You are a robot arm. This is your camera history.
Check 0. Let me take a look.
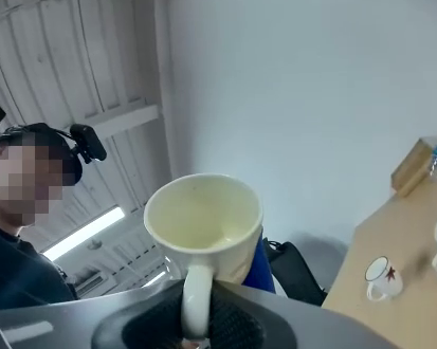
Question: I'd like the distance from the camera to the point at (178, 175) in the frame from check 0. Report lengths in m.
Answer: 2.17

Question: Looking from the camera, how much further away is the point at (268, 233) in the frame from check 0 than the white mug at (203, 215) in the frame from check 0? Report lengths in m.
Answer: 1.24

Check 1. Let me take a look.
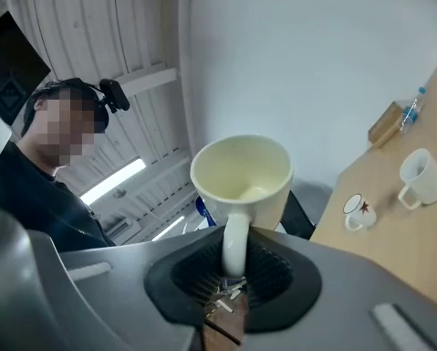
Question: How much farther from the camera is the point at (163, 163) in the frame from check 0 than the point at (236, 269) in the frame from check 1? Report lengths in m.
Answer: 2.06

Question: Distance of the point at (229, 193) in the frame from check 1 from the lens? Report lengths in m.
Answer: 0.15

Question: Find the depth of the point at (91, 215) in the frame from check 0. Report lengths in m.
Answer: 1.84

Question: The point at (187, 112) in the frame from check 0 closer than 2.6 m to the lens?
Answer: yes

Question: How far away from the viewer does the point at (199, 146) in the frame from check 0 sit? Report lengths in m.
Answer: 1.58

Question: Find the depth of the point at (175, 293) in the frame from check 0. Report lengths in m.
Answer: 0.07

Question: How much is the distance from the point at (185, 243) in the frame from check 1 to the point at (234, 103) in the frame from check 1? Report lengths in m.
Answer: 1.31

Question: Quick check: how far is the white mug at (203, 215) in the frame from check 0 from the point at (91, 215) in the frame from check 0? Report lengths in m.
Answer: 2.54

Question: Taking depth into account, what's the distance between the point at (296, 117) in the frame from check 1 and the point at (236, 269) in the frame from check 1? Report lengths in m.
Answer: 1.00

